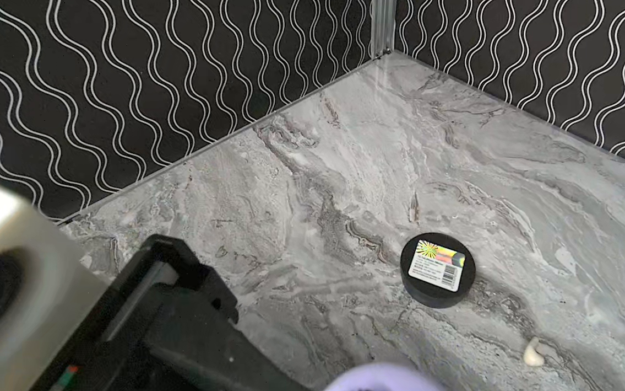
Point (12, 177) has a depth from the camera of 50 centimeters.
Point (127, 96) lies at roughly 55 centimeters from the camera.
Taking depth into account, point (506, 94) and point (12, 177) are 75 centimeters apart.
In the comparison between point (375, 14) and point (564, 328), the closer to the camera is point (564, 328).
